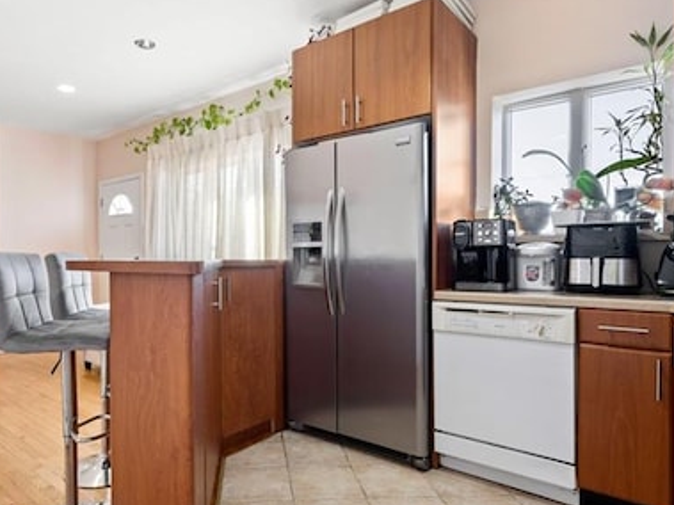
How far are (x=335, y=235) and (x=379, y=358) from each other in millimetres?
690

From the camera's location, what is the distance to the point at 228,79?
161 inches

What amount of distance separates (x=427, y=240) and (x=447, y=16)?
3.92 ft

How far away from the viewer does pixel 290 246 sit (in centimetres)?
291

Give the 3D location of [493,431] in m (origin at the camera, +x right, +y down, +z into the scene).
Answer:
(0.69, 0.81, 2.34)

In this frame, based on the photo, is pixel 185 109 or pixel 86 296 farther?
pixel 185 109

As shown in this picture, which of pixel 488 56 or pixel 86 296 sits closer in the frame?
pixel 86 296

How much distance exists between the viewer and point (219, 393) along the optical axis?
2440 mm

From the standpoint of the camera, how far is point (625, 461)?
2078 millimetres

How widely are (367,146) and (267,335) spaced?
1203mm

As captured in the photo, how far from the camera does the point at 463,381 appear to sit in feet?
7.94

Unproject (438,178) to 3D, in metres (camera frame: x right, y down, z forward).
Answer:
(0.49, -0.37, 2.54)

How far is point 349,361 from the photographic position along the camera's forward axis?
2.68 meters

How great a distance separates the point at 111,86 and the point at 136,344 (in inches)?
138

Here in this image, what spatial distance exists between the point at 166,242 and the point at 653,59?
3.95 m

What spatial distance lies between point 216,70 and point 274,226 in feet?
4.56

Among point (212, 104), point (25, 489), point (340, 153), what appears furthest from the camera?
point (212, 104)

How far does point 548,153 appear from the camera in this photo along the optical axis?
2.87 metres

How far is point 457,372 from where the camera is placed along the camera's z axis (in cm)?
243

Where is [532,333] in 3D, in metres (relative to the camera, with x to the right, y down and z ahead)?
(0.82, 0.35, 2.25)

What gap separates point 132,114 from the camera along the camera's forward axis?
496cm

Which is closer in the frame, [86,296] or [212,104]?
[86,296]

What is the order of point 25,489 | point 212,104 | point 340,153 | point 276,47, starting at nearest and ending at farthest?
point 25,489 < point 340,153 < point 276,47 < point 212,104
